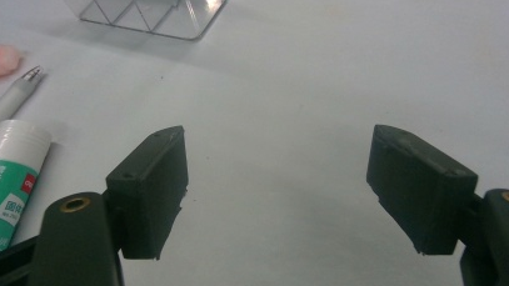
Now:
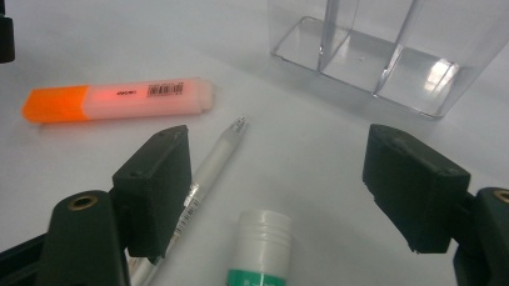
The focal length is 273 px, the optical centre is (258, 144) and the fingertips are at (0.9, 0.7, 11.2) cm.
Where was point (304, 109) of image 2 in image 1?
[96, 55]
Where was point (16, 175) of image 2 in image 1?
out of view
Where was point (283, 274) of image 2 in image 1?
[23, 160]
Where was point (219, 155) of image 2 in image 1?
[10, 99]
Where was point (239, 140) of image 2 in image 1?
[34, 88]
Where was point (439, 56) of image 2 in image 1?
out of view
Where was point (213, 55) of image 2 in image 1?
[29, 28]
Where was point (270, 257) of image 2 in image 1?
[9, 149]
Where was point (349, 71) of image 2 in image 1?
[138, 20]
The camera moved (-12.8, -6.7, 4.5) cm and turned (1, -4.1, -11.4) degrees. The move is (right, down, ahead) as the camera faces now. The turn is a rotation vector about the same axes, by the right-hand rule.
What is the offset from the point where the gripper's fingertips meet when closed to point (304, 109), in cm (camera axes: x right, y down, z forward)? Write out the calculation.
In image 1: (96, 55)
Lens distortion: small
With the camera's turn undone = (96, 55) rotated by (-1, 4.1, 11.4) degrees = (141, 36)
Parallax in x = 141 − 304 = -163 px
Pixels from centre = 141 − 258 = -117 px
Depth = (focal length × move right − pixels from centre × move ahead) ÷ parallax = (273 × (-12.8) − (-117) × 4.5) ÷ (-163) = (-3494.4 − (-526.5)) ÷ (-163) = -2967.9 ÷ (-163) = 18.2 cm
Right of the camera = (x − centre x) × depth ÷ focal length = (304 − 258) × 18.2 ÷ 273 = 3.1 cm
Down from the camera = (y − centre y) × depth ÷ focal length = (109 − 144) × 18.2 ÷ 273 = -2.3 cm
Offset = (right, down, depth) − fingertips = (3.1, -2.3, 18.2) − (0.9, 0.7, 11.2) = (2.2, -3.0, 7.0) cm
Between the fingers? no
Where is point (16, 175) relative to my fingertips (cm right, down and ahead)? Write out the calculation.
In image 1: out of view, so can't triangulate
Depth by eye ≈ 16.5 cm
Right of the camera ≈ -14.8 cm
Down from the camera ≈ 1.9 cm
Offset = (right, down, depth) − fingertips = (-14.8, 1.9, 16.5) − (0.9, 0.7, 11.2) = (-15.7, 1.2, 5.3) cm
Between the fingers? no
